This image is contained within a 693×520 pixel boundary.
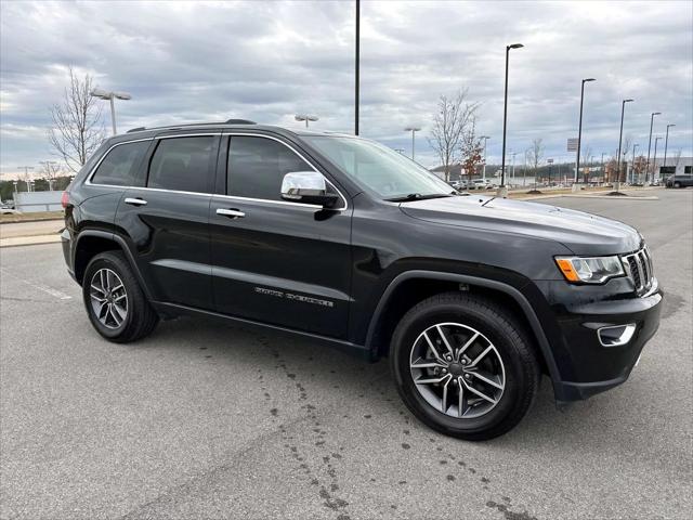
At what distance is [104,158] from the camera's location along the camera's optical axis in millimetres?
4805

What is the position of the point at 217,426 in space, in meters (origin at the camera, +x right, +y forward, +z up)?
(-0.78, 3.20, -1.00)

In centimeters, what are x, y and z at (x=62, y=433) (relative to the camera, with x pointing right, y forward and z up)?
(-167, 312, -102)

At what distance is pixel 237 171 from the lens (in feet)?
12.6

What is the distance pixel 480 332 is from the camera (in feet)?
9.53

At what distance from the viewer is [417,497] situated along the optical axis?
252 centimetres

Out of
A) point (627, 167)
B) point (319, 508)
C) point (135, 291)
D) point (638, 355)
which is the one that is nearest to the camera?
point (319, 508)

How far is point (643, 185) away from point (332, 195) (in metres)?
76.9

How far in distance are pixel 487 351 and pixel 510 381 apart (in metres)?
0.19

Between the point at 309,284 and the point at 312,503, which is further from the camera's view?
the point at 309,284

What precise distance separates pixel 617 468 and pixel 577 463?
0.63 feet

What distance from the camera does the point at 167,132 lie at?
4.36m

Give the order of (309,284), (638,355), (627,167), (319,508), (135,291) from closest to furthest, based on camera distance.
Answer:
1. (319,508)
2. (638,355)
3. (309,284)
4. (135,291)
5. (627,167)

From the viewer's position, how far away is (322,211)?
334 centimetres

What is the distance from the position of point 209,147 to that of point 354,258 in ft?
5.18

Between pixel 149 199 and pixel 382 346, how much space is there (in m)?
2.22

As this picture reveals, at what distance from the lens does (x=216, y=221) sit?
150 inches

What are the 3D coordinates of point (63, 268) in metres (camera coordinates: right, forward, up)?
(-4.59, 8.63, -0.13)

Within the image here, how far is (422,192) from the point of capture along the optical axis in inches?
152

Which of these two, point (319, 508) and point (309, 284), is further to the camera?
point (309, 284)

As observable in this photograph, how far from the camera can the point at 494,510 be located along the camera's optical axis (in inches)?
95.6

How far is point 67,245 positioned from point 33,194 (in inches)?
1322

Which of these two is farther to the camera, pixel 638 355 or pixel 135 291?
pixel 135 291
